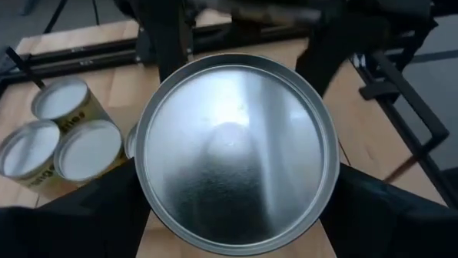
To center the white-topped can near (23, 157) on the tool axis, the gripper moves 20.0 centimeters to the left and 6.2 centimeters down.
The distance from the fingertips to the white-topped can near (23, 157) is 24.2 centimeters.
